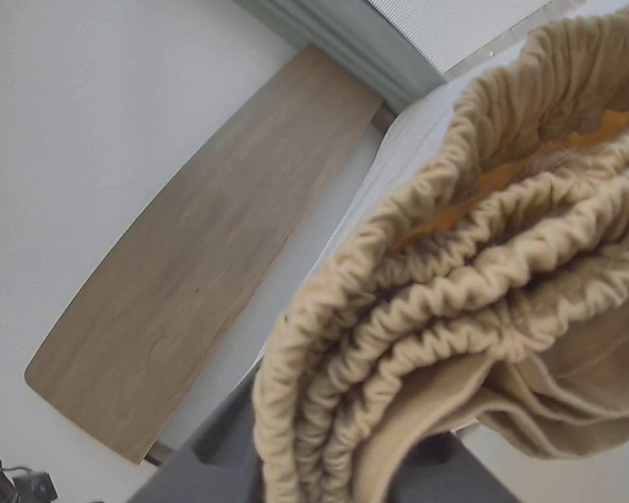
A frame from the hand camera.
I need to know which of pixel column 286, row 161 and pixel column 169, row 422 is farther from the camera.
Pixel column 286, row 161.
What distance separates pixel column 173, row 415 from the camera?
30.0in.
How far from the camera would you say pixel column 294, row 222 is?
37.1in.
